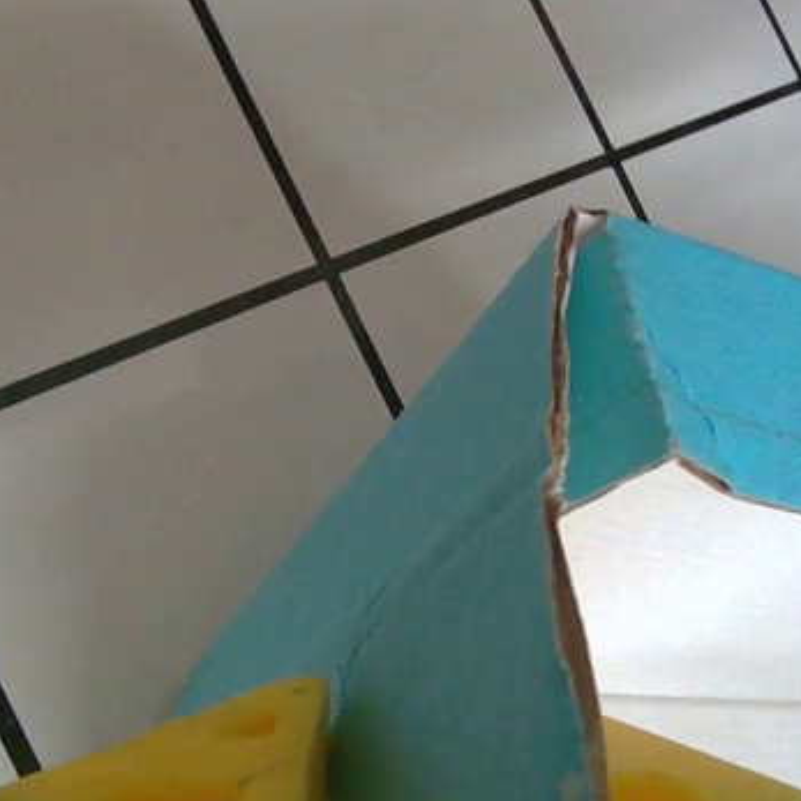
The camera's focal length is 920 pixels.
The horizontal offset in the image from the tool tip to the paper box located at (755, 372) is 1.3 inches right.
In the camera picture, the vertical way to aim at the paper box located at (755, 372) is up.
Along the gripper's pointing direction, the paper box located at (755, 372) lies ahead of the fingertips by 0.3 inches.
